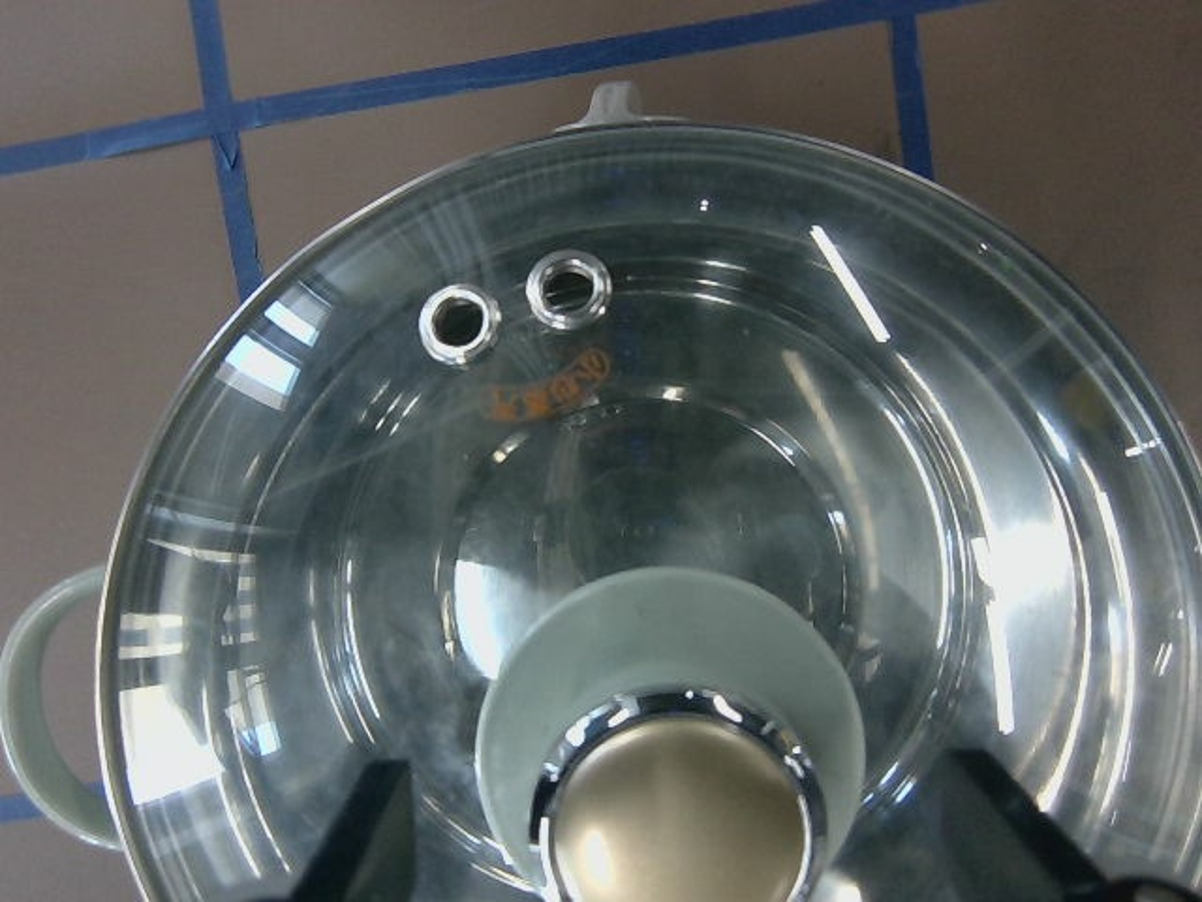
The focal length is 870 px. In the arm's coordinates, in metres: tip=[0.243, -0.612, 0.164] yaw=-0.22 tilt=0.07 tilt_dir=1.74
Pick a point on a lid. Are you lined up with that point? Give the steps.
Lid: at (737, 352)
Going straight down, the gripper lands at: (671, 771)
Gap right in the image ~ 0.026 m
Gap up in the image ~ 0.085 m
Image right, in the arm's axes = (cos(yaw), sin(yaw)) = (cos(-0.22), sin(-0.22)) = (0.976, -0.218)
Image up, in the arm's axes = (-sin(yaw), cos(yaw)) = (0.218, 0.976)
Move = gap right * image right + gap up * image up = 0.026 * (0.976, -0.218) + 0.085 * (0.218, 0.976) = (0.044, 0.077) m
Goal = tip + move = (0.243, -0.612) + (0.044, 0.077) = (0.287, -0.535) m
Distance to move = sqrt(0.044**2 + 0.077**2) = 0.089 m
Lined up (within 0.02 m)? 0.089 >= 0.02, so no
